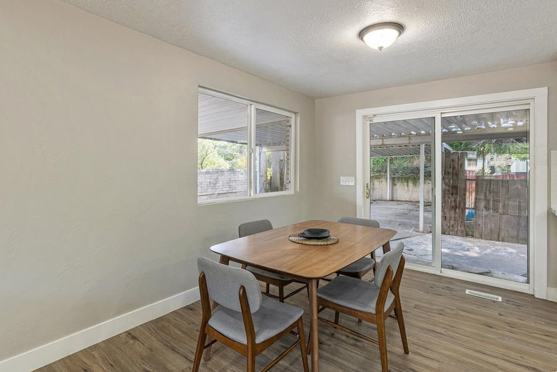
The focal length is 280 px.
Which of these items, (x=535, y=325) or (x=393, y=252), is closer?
(x=393, y=252)

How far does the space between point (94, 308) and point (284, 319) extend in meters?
1.52

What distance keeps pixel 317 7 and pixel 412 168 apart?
2.69 m

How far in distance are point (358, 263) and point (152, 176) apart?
2007mm

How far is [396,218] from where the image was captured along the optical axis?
408 cm

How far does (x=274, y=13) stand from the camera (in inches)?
79.6

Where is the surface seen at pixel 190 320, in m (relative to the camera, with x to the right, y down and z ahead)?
(-0.79, 1.19, 2.48)

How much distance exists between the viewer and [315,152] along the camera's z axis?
459 centimetres

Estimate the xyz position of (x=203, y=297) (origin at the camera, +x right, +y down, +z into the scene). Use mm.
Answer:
(-423, 623, 1563)

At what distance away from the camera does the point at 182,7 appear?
1941 millimetres

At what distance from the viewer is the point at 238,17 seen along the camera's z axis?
206 cm

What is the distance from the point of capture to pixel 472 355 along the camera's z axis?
2.09 meters

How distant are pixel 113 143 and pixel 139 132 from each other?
9.1 inches

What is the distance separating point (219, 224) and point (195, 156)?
0.78 meters

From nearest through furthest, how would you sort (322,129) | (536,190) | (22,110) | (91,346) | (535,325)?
(22,110) < (91,346) < (535,325) < (536,190) < (322,129)

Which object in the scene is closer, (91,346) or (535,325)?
(91,346)

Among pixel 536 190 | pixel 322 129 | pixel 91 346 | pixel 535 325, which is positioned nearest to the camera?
pixel 91 346

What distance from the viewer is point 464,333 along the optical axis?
7.79 ft

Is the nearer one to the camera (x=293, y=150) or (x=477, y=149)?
(x=477, y=149)

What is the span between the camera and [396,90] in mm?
3879

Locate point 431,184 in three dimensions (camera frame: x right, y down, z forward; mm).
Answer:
(1984, -18, 3767)

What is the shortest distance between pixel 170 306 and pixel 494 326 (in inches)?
112

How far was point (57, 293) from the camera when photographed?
6.25 ft
